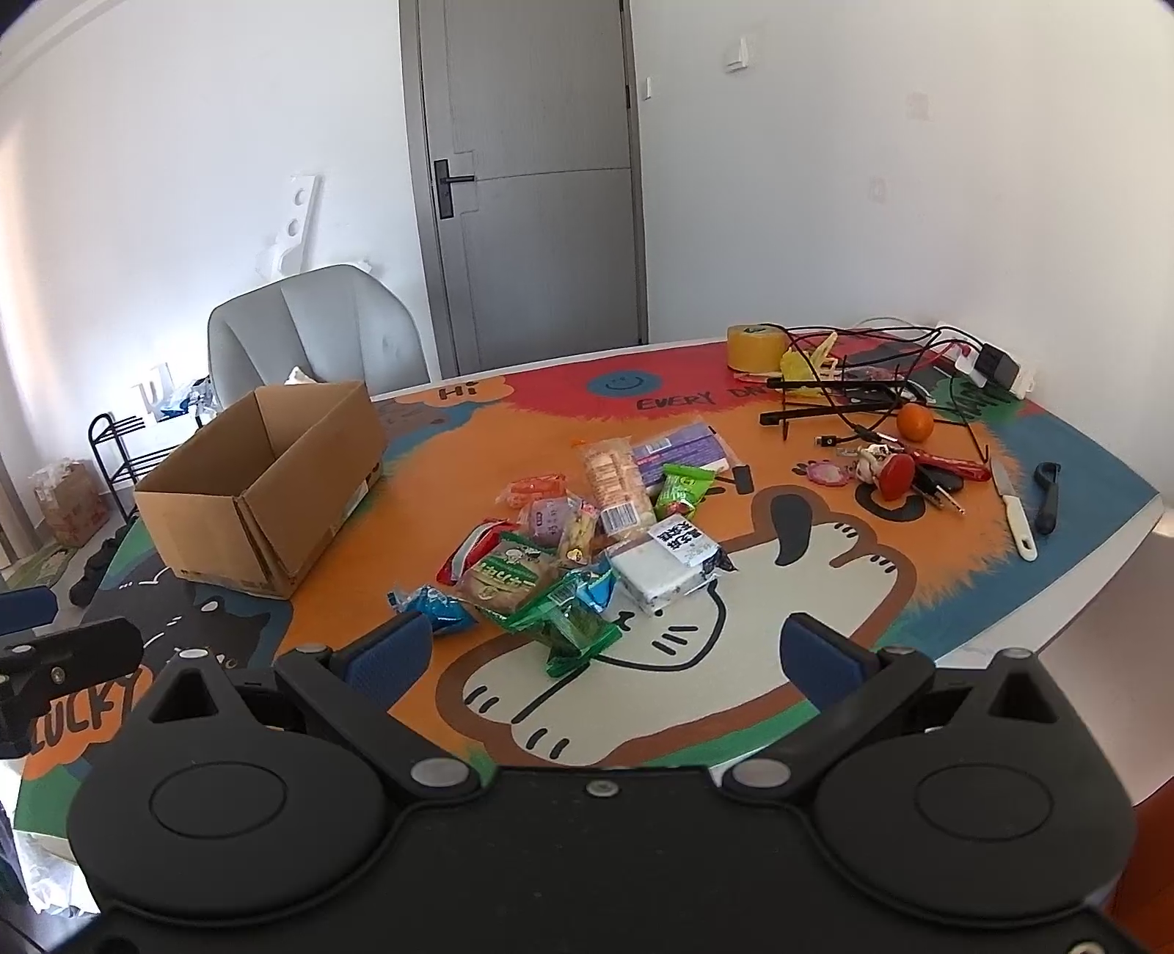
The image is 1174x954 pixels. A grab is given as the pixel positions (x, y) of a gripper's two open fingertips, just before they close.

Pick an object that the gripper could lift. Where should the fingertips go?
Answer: [[852, 447], [911, 493]]

